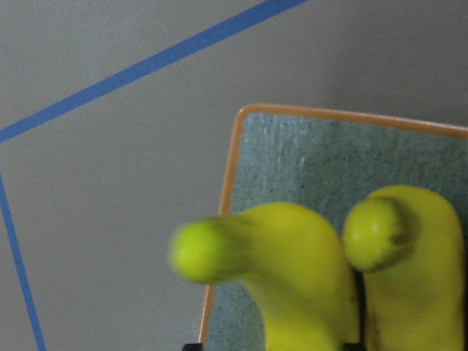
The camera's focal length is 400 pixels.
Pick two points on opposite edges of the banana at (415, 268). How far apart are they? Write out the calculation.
Actual size ≈ 3.6 cm
Endpoints: (355, 268), (464, 268)
Size in the image = 464 - 355 = 109 px
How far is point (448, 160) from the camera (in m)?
0.145
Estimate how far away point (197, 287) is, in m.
0.259
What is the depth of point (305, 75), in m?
0.219
